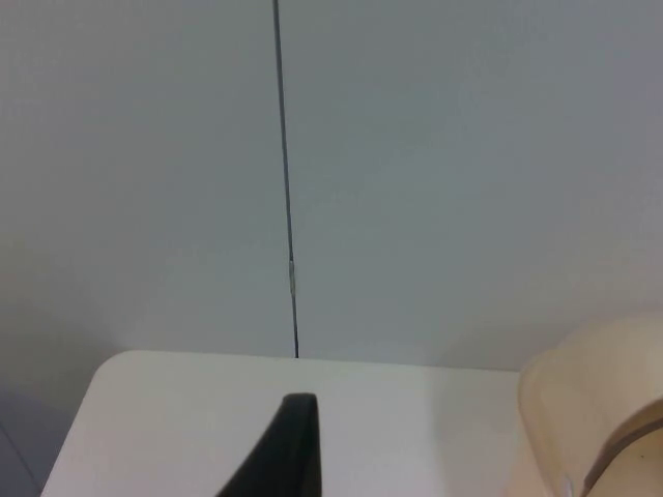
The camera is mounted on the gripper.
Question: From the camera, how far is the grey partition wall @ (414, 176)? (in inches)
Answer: The camera sees the grey partition wall @ (414, 176) at a depth of 21.8 in.

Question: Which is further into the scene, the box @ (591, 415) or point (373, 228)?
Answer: Between the box @ (591, 415) and point (373, 228), the more distant from the lens is point (373, 228).

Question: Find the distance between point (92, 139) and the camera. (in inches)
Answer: From where the picture was taken, point (92, 139) is about 21.7 in away.

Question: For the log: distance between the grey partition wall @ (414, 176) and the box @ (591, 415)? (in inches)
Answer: The actual distance between the grey partition wall @ (414, 176) and the box @ (591, 415) is close to 9.3 in.

